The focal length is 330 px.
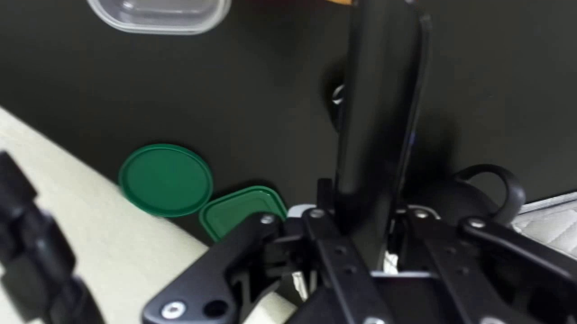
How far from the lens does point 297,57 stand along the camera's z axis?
27.4 centimetres

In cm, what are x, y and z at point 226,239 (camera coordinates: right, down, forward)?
(-2.1, 2.5, 10.9)

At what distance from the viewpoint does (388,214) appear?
0.134 metres

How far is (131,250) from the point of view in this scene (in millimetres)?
312

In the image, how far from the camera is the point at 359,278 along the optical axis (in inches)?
3.30

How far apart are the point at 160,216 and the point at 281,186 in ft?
0.421

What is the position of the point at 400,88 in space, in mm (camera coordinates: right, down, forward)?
(35, -24, 106)

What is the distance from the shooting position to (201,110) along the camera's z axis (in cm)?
29.0

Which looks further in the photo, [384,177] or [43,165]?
[43,165]

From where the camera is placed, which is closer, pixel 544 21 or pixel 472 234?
pixel 472 234

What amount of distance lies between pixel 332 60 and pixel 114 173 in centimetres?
22.9

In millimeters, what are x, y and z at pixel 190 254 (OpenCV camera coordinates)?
(-110, 99, 360)

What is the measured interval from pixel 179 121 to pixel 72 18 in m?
0.105

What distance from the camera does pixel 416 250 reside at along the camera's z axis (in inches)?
4.59

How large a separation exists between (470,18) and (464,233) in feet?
0.746

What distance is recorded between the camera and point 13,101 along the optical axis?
0.269 metres

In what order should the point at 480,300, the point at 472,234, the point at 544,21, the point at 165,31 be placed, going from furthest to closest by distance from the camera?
the point at 544,21
the point at 165,31
the point at 472,234
the point at 480,300

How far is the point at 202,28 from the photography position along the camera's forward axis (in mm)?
237

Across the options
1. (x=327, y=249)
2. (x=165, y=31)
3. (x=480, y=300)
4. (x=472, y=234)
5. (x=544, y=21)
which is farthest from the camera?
(x=544, y=21)

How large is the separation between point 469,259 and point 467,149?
28.8 cm

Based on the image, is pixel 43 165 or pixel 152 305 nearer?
pixel 152 305

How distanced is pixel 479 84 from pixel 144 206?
340 mm

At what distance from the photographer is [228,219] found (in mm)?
357
